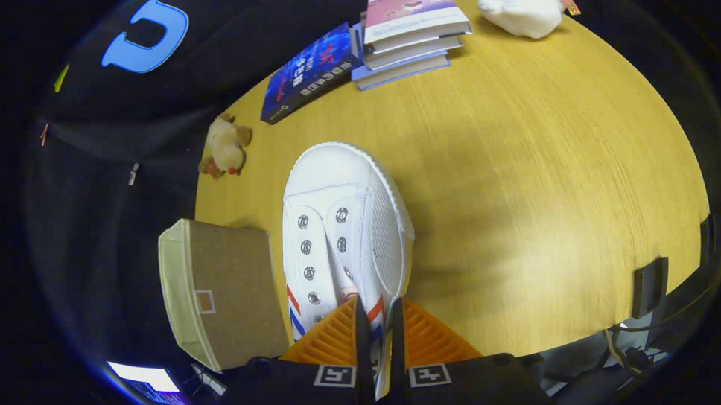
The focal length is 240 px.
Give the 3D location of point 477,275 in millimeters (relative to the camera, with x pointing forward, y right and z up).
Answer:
(239, 128, -93)

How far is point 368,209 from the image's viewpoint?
13.6cm

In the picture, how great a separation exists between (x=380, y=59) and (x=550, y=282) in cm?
42.0

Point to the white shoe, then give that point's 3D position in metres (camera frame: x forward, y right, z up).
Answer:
(345,240), at (0.139, -0.009, -0.025)

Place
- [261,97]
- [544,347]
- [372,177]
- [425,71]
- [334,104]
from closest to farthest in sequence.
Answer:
[372,177] < [544,347] < [425,71] < [334,104] < [261,97]

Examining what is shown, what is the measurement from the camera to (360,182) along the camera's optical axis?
14.3 cm

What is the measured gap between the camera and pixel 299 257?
0.496 ft

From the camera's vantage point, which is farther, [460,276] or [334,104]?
[334,104]

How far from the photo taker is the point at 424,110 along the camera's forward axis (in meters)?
0.32

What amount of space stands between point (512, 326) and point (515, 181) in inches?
7.59

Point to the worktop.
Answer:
(532, 173)

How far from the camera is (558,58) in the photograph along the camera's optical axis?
0.22 metres

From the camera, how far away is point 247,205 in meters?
0.50

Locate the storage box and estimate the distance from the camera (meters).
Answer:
(220,292), 0.293 meters

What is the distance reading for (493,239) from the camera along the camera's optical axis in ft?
0.78

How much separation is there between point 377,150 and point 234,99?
0.76 m

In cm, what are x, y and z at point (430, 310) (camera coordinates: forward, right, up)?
(25.6, 8.1, -14.9)

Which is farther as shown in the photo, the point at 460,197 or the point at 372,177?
the point at 460,197

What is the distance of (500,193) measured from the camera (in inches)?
9.62

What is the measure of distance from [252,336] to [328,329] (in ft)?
1.01
